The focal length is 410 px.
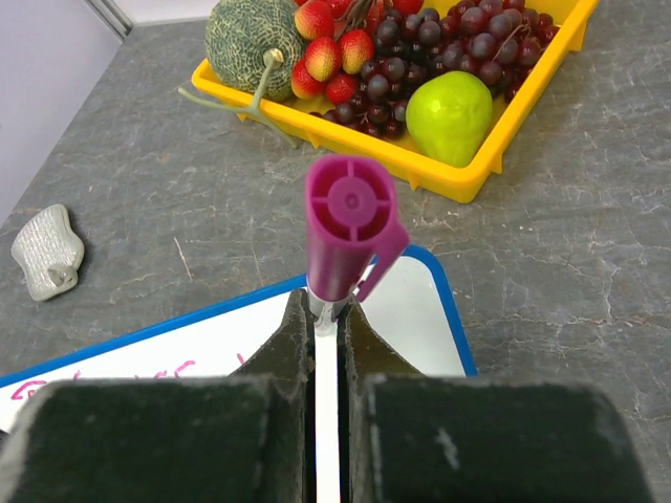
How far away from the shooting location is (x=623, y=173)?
32.6cm

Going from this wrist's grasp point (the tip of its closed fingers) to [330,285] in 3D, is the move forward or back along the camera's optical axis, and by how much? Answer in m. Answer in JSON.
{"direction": "back", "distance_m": 0.071}

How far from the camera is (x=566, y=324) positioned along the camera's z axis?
295 millimetres

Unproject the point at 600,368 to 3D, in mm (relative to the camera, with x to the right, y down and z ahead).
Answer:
(182, 79, 277)

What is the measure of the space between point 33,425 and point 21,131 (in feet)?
2.754

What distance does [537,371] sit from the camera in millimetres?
290

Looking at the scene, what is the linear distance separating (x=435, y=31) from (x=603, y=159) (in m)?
0.189

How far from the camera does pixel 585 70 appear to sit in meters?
0.377

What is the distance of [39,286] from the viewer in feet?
1.625

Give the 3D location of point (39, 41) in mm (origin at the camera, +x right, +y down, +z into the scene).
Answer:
(-489, -351, 674)

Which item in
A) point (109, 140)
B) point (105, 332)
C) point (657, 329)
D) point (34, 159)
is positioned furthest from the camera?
point (34, 159)

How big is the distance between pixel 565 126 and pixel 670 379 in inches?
8.60

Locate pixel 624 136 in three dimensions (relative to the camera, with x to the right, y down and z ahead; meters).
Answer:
(0.243, -0.096, 0.338)

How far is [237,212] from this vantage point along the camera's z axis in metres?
0.454

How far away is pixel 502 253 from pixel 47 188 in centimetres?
64.1

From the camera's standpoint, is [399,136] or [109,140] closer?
[399,136]

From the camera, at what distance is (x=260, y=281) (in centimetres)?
40.5

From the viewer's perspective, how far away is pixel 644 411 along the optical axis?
3.3 cm

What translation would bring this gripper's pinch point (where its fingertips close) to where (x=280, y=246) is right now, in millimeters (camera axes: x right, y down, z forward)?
(-51, -24, 265)

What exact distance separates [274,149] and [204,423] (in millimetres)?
464

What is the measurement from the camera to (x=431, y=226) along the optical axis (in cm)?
36.5

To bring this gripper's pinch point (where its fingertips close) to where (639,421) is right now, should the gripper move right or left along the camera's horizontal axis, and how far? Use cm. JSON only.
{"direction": "right", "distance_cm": 2.7}

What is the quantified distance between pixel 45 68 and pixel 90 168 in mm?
252

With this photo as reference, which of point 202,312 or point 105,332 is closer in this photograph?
point 202,312

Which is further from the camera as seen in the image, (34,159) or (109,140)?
(34,159)

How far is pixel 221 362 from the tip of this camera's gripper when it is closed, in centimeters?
10.3

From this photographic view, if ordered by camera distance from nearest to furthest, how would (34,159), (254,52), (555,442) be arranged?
1. (555,442)
2. (254,52)
3. (34,159)
